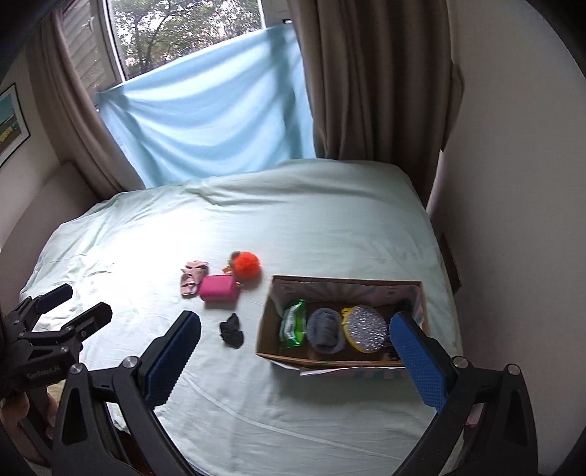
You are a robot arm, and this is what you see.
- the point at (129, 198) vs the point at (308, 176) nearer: the point at (308, 176)
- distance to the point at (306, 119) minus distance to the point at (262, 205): 162 mm
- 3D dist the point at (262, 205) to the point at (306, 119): 496 mm
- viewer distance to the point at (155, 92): 754 mm
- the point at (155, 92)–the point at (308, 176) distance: 909 mm
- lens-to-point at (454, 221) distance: 651 mm
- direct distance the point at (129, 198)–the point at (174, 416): 1095 mm
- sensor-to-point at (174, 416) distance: 352 mm
